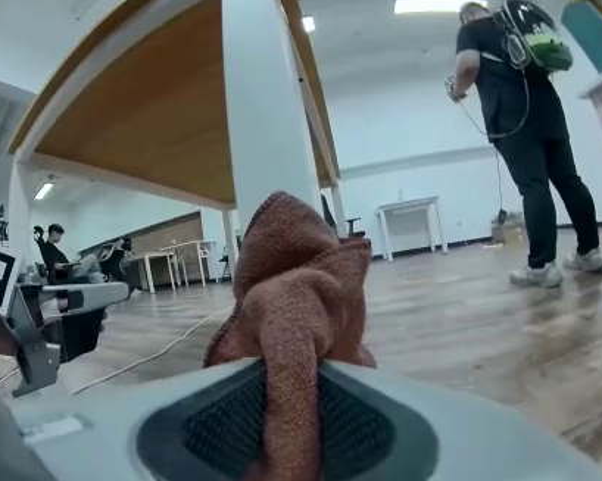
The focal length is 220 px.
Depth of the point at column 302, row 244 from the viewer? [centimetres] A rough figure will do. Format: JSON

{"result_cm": 12}

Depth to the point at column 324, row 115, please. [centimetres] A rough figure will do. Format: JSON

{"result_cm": 62}

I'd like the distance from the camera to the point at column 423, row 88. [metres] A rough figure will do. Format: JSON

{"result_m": 2.90}

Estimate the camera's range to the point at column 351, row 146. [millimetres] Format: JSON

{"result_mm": 3221}

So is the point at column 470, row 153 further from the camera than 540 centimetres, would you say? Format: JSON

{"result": false}

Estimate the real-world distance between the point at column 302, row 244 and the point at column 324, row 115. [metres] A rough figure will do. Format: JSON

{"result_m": 0.63}

